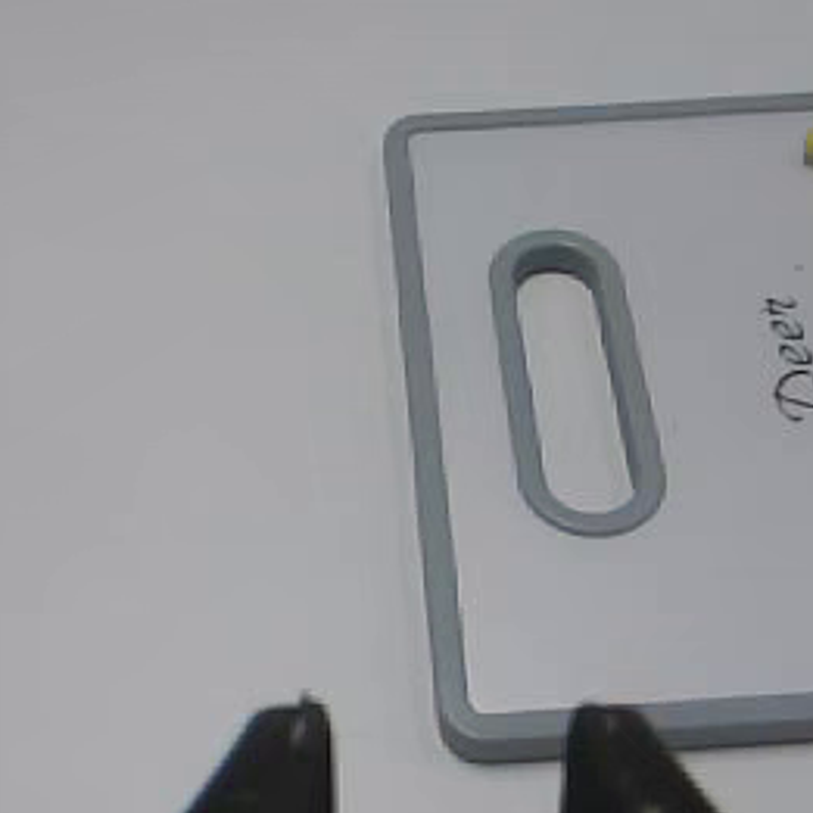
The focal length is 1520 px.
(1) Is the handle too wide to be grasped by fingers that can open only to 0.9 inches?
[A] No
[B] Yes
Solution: B
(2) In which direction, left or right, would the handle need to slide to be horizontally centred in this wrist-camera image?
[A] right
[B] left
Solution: B
